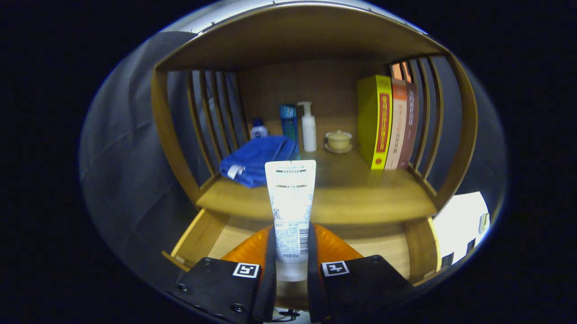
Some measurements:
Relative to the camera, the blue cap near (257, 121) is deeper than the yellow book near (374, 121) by 17.6 centimeters.
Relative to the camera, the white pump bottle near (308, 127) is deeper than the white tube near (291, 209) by 33.6 centimeters.
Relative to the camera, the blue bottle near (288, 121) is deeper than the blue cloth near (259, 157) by 8.9 centimeters.
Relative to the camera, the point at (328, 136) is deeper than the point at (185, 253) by 23.7 centimeters.
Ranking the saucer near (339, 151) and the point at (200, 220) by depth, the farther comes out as the saucer near (339, 151).
